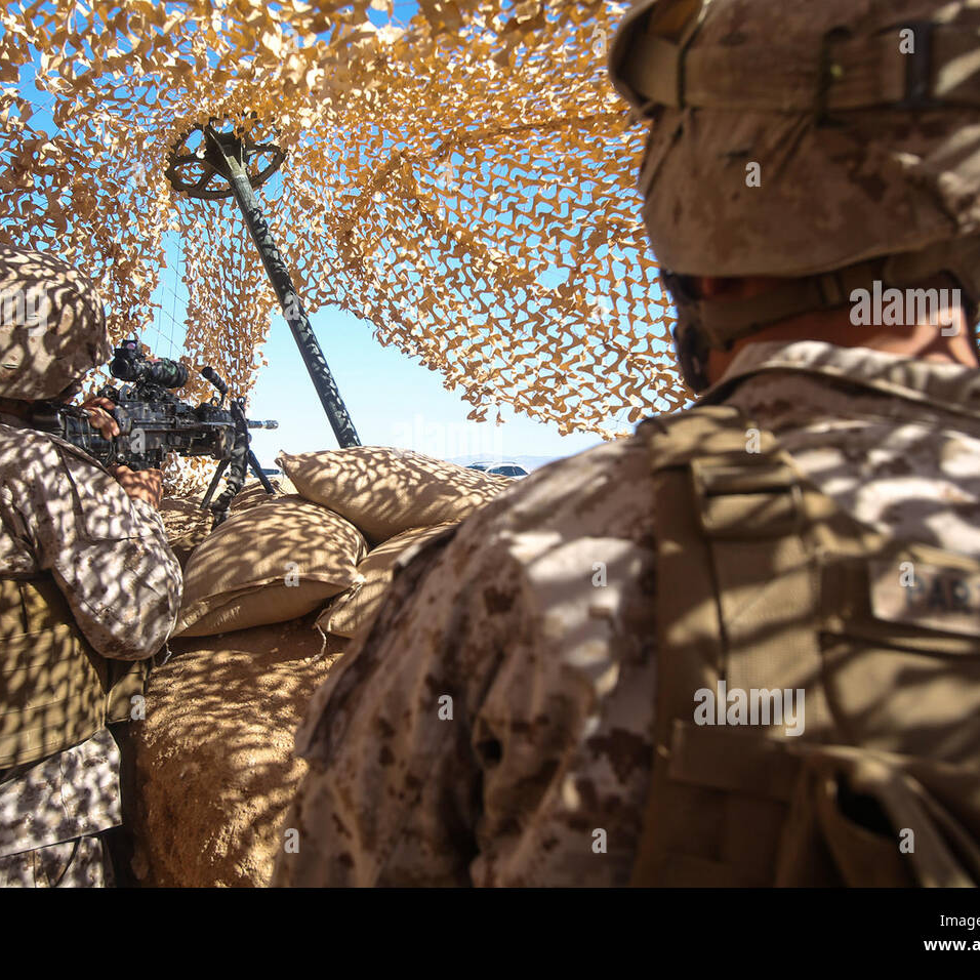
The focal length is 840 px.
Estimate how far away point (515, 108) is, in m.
1.59
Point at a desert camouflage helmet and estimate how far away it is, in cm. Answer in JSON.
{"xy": [11, 323], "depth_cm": 118.1}
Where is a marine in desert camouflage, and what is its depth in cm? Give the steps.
Location: (28, 550)
Opposite edges: (6, 882), (28, 252)
Span in the image = sqrt((28 - 6)^2 + (882 - 252)^2) = 630 px
Actual span ≈ 85.7 cm
Depth = focal length * actual span / span in the image = 840 * 85.7 / 630 = 114.3 cm
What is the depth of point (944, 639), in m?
0.52
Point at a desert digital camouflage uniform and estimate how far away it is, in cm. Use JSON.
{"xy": [108, 603], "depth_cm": 114.6}
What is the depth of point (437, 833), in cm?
59.7
